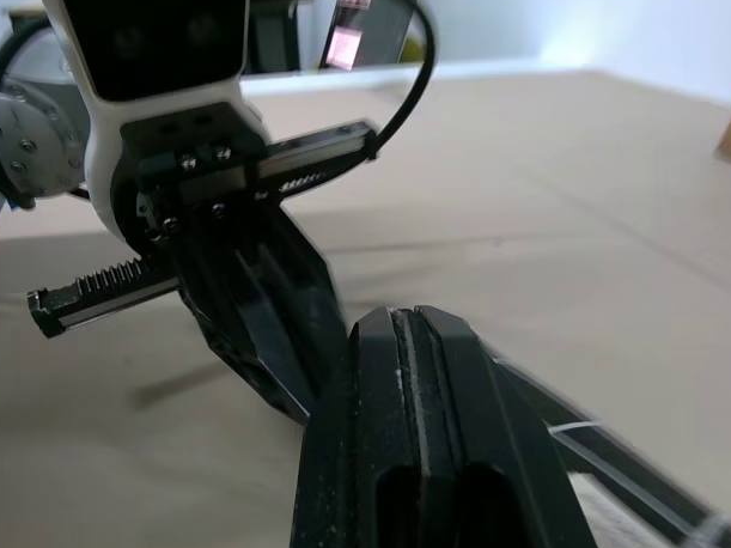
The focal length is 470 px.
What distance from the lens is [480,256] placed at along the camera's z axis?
291mm

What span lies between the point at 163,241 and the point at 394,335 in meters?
0.101

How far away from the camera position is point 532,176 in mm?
399

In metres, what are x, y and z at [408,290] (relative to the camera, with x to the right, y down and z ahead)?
(0.024, 0.009, 0.261)

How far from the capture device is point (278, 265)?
0.463ft

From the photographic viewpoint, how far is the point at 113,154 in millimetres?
144

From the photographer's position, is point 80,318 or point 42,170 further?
point 42,170

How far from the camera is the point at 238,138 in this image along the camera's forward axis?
0.475ft

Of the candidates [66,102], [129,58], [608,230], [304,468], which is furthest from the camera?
[608,230]

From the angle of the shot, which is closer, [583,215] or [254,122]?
[254,122]

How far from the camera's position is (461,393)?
0.065 metres

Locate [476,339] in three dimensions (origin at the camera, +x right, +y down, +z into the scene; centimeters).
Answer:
(1.8, 1.0, 7.5)

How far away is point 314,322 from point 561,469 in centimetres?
7.2

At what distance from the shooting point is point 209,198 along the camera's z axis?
0.145m

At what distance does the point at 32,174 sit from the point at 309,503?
0.724 ft

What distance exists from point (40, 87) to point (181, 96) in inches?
3.77

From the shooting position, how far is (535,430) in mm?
64

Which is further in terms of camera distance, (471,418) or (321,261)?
(321,261)

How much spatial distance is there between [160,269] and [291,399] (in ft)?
0.275

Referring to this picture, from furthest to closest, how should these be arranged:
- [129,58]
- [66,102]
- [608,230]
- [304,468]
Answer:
[608,230] > [66,102] > [129,58] > [304,468]

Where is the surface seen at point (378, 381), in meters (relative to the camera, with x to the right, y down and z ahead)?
(0.002, 0.015, 0.067)

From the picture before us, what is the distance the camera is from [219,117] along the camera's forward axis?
0.148 metres

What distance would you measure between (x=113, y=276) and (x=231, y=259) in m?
0.048
